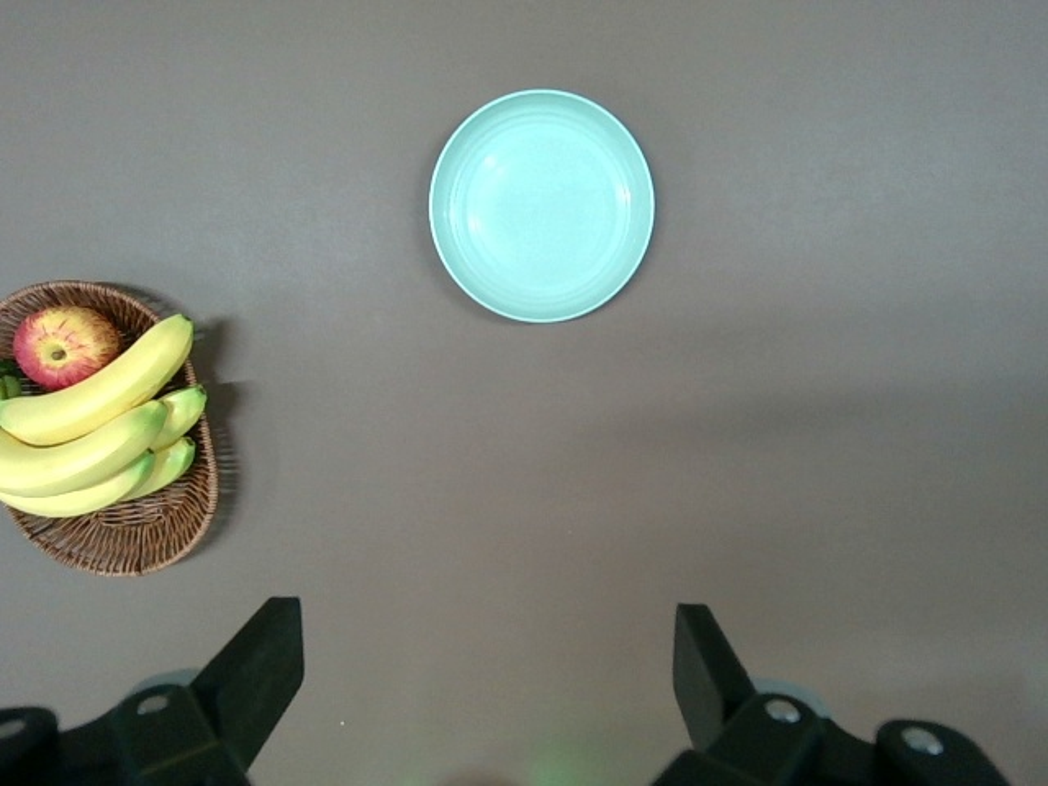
the plate near x=541, y=189 width across (cm) = 19.9
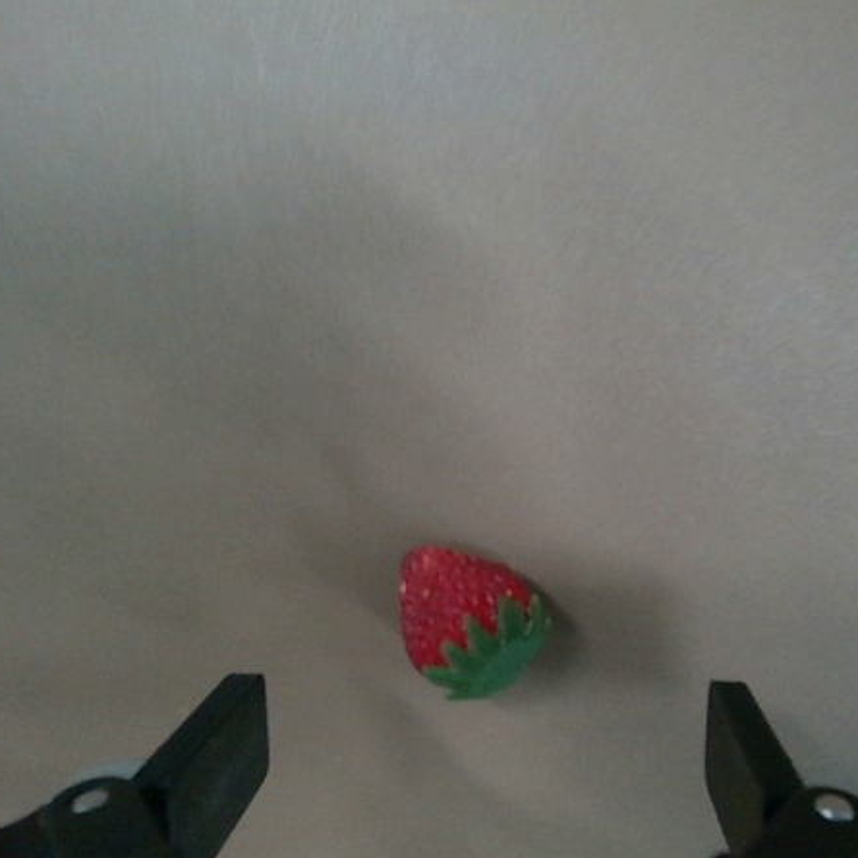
the small red strawberry width across (cm) = 3.2
